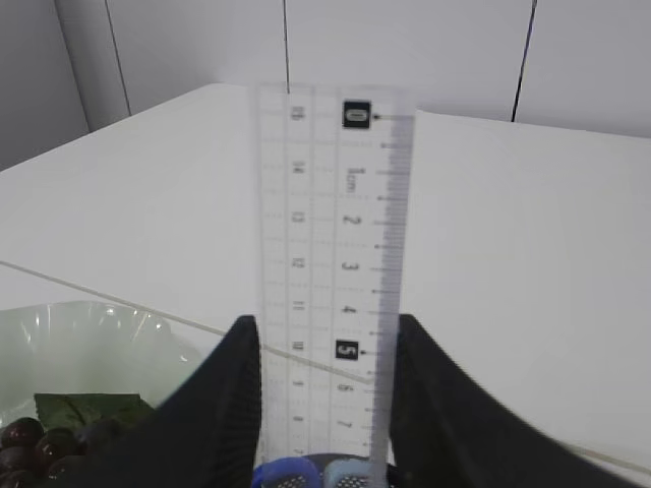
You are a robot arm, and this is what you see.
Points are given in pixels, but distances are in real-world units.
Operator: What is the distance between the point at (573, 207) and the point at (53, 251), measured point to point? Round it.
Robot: approx. 53 centimeters
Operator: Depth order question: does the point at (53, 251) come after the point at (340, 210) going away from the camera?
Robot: yes
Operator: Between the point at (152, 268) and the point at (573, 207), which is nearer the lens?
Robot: the point at (152, 268)
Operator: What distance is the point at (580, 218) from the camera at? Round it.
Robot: approx. 51 centimeters
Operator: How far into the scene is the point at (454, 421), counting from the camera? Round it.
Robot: approx. 7 centimeters
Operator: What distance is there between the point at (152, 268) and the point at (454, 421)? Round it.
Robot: approx. 42 centimeters
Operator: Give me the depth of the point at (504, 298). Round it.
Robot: approx. 40 centimeters
